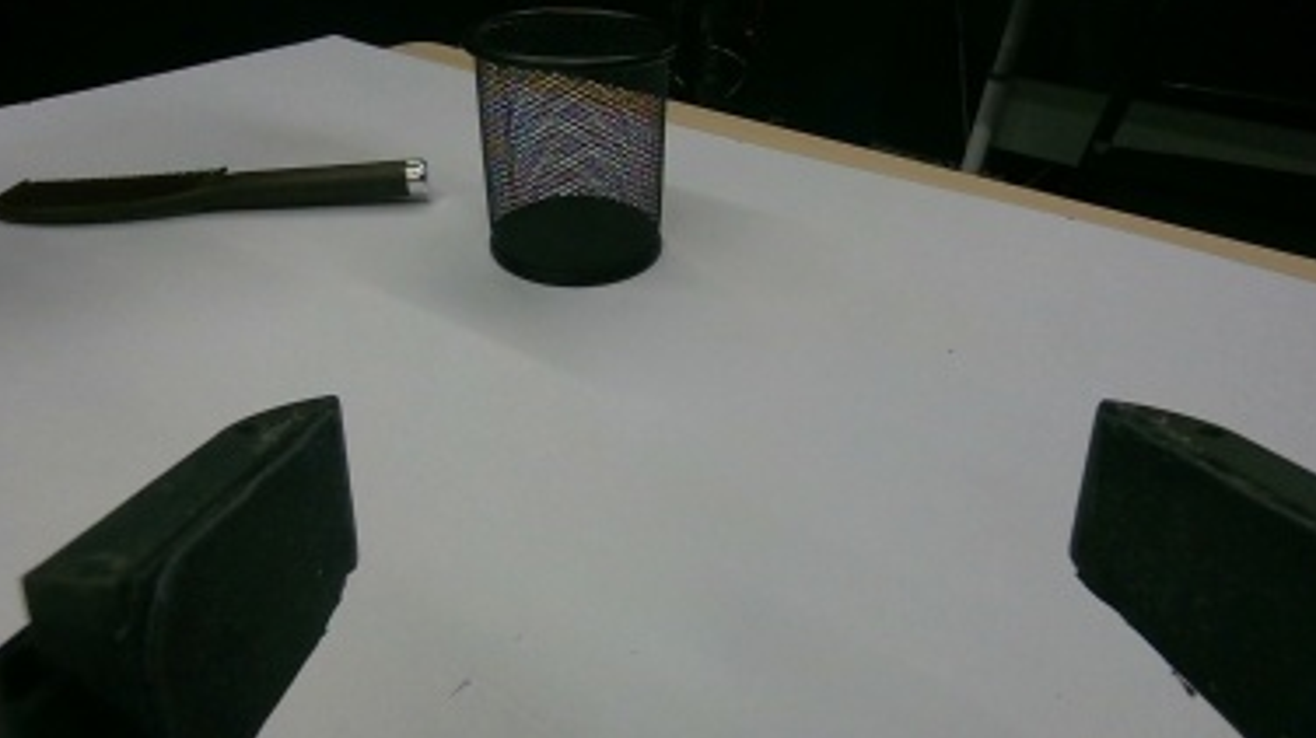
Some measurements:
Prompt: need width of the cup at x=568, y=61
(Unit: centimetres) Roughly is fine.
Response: 8

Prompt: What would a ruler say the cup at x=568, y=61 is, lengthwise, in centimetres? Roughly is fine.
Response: 12

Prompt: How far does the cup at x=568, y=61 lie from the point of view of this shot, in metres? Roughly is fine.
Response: 0.28

